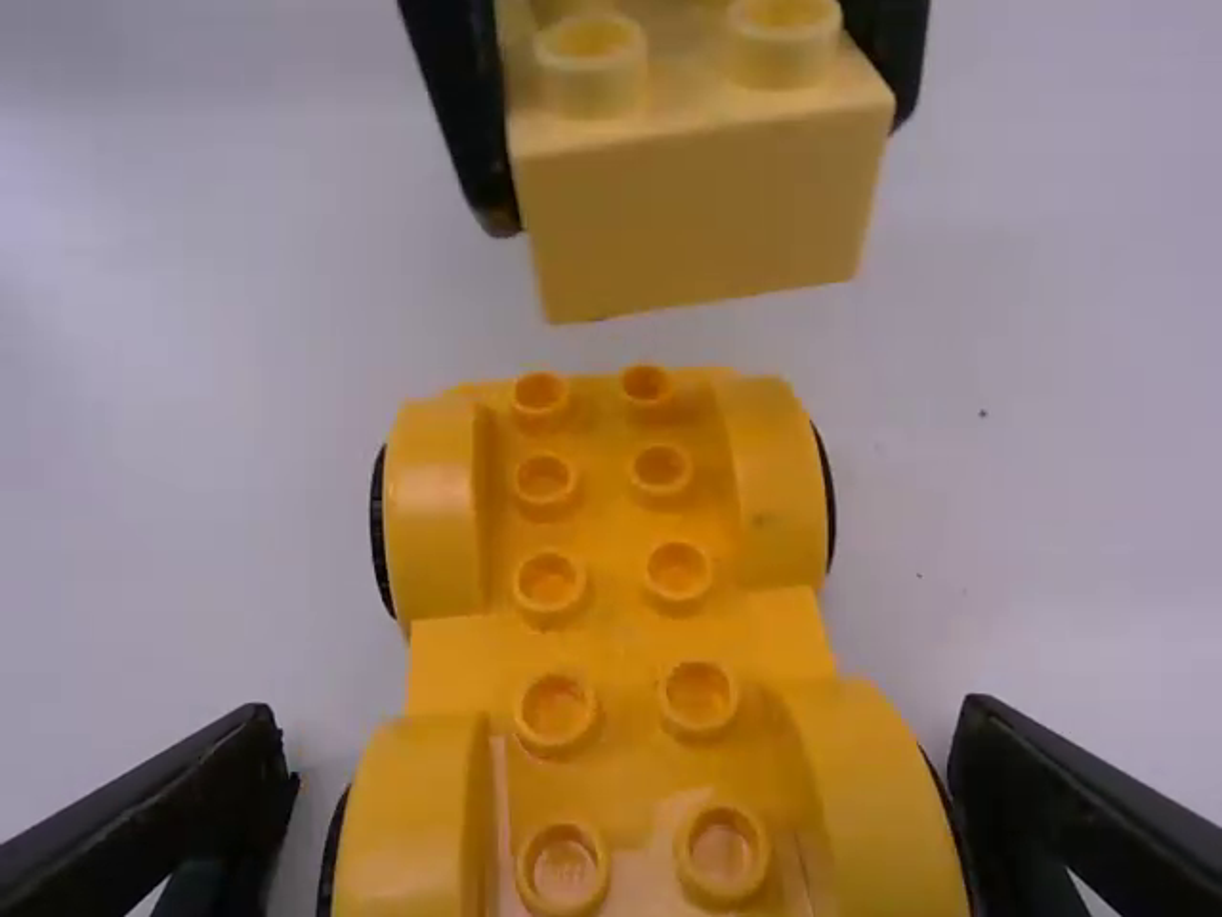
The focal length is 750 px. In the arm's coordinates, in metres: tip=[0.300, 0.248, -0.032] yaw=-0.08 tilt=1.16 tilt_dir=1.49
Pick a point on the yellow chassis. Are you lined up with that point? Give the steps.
Yellow chassis: at (613, 629)
Spot straight below the gripper: (618, 742)
Offset right in the image ≈ 0.000 m
Offset up in the image ≈ 0.010 m
Image right, in the arm's axes = (cos(yaw), sin(yaw)) = (cos(-0.08), sin(-0.08)) = (0.997, -0.080)
Image up, in the arm's axes = (-sin(yaw), cos(yaw)) = (0.080, 0.997)
Move = offset right * image right + offset up * image up = 0.000 * (0.997, -0.080) + 0.010 * (0.080, 0.997) = (0.001, 0.010) m
Target = tip + move = (0.300, 0.248) + (0.001, 0.010) = (0.301, 0.258) m
Distance to move = sqrt(0.001^2 + 0.010^2) = 0.010 m
Lined up (within 0.02 m)? 0.010 < 0.02, so yes
